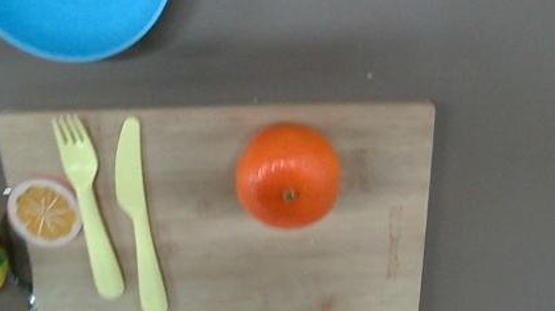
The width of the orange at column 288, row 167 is 7.1 cm.
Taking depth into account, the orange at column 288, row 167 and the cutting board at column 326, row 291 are 15.0 cm apart.
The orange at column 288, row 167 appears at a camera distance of 34.1 cm.
